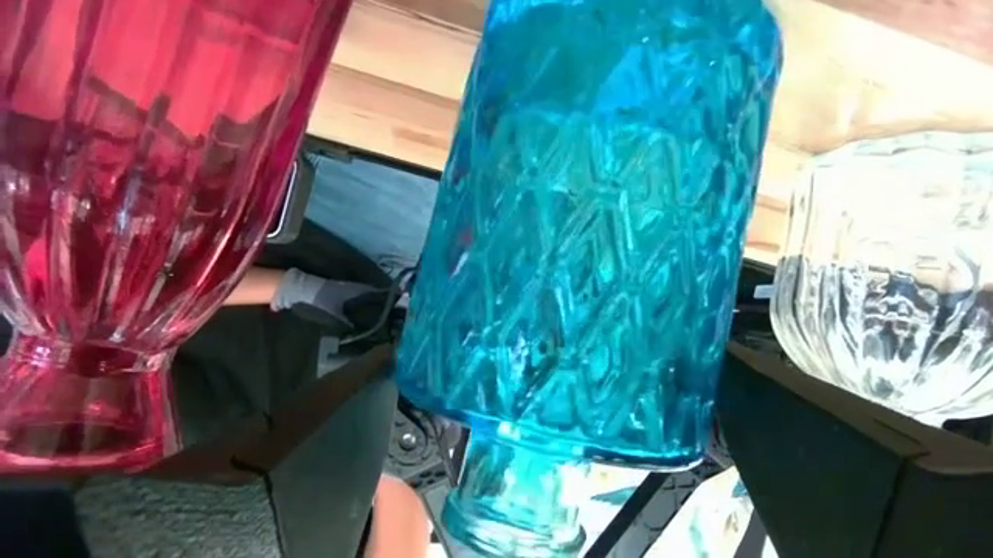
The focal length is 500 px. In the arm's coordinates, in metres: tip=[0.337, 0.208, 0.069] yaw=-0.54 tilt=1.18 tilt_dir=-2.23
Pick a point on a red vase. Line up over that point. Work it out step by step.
Red vase: pixel (160, 90)
Where the gripper would land: (647, 54)
Offset right in the picture: about -0.079 m
Offset up in the picture: about 0.029 m (measured in the arm's xy plane; from this camera angle, the point appears below the landing spot)
Picture right, in the arm's axes = (cos(yaw), sin(yaw)) = (cos(-0.54), sin(-0.54)) = (0.858, -0.514)
Picture up, in the arm's axes = (-sin(yaw), cos(yaw)) = (0.514, 0.858)
Move = offset right * picture right + offset up * picture up = -0.079 * (0.858, -0.514) + 0.029 * (0.514, 0.858) = (-0.053, 0.065) m
Target = tip + move = (0.337, 0.208) + (-0.053, 0.065) = (0.284, 0.273) m
Distance to move = sqrt((-0.053)^2 + 0.065^2) = 0.084 m
Lined up before moving (within 0.02 m)? 0.084 >= 0.02, so no
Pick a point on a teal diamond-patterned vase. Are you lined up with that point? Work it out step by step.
Teal diamond-patterned vase: pixel (574, 301)
Where the gripper would land: (647, 54)
Offset right in the picture: about -0.003 m
Offset up in the picture: about 0.027 m (measured in the arm's xy plane; from this camera angle, the point appears below the landing spot)
Picture right, in the arm's axes = (cos(yaw), sin(yaw)) = (cos(-0.54), sin(-0.54)) = (0.858, -0.514)
Picture up, in the arm's axes = (-sin(yaw), cos(yaw)) = (0.514, 0.858)
Move = offset right * picture right + offset up * picture up = -0.003 * (0.858, -0.514) + 0.027 * (0.514, 0.858) = (0.011, 0.025) m
Target = tip + move = (0.337, 0.208) + (0.011, 0.025) = (0.348, 0.233) m
Distance to move = sqrt(0.011^2 + 0.025^2) = 0.027 m
Lined up (within 0.02 m)? 0.027 >= 0.02, so no
